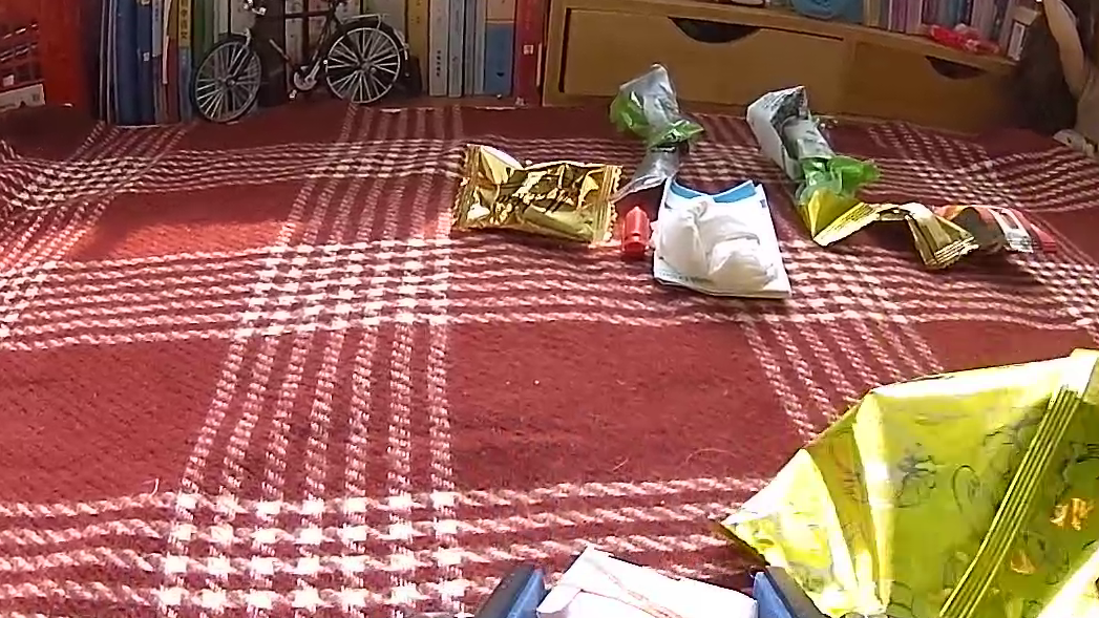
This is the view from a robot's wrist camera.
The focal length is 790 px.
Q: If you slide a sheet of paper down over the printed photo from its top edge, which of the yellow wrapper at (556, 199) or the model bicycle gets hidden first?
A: the model bicycle
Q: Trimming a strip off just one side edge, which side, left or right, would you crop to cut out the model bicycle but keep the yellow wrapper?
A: left
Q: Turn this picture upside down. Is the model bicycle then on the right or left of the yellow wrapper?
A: right
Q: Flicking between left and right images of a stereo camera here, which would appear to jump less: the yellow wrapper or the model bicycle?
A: the model bicycle
